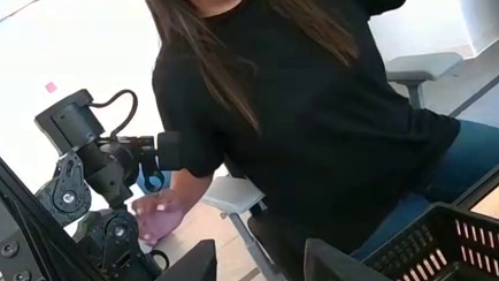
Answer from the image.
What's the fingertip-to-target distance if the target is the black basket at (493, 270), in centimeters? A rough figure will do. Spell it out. twenty-four centimetres
